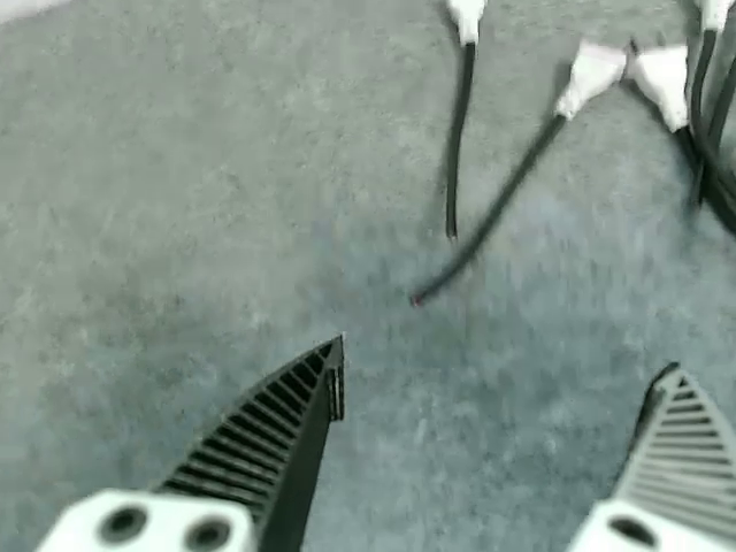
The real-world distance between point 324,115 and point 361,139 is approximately 3.0 cm.
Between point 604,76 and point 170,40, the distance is 27.2 cm.
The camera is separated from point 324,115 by 29.0 cm.
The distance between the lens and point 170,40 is 35.0 cm.
